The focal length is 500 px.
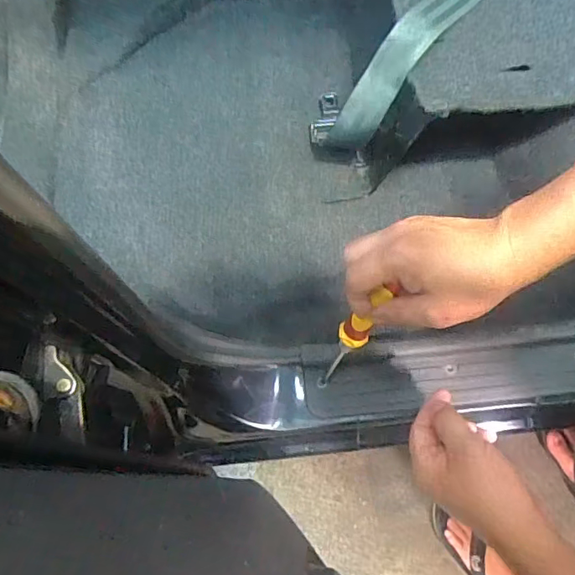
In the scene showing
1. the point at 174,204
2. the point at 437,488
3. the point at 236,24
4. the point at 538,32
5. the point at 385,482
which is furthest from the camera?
the point at 385,482

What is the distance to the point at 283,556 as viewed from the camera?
12.91 inches

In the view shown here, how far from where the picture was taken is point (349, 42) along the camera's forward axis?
0.781 meters

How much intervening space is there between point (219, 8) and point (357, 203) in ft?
1.265

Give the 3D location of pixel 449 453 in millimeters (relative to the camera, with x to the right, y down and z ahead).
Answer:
(132, 135, 408)

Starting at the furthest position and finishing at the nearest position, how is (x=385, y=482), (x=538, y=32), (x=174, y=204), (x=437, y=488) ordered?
(x=385, y=482)
(x=174, y=204)
(x=538, y=32)
(x=437, y=488)

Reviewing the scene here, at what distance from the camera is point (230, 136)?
0.710 meters

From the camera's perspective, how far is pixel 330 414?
0.561 metres

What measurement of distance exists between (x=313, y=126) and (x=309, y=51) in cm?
15.5

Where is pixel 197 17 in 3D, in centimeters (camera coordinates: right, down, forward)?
(-13.6, -40.8, 76.6)

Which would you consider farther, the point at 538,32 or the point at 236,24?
the point at 236,24

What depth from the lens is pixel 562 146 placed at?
1.807 feet

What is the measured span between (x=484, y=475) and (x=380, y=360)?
0.195 metres

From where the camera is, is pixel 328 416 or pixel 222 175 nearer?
pixel 328 416

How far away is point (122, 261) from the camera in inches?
25.38

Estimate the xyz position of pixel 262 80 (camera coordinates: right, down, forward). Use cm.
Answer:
(-3.6, -30.1, 73.5)

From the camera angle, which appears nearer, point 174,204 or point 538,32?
point 538,32

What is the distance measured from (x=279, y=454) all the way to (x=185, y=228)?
1.004ft

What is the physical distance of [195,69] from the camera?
74.7cm

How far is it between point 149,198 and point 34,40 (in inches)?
11.83

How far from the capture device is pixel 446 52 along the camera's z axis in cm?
54.0

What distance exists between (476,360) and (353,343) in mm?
177

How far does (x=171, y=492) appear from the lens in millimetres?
323
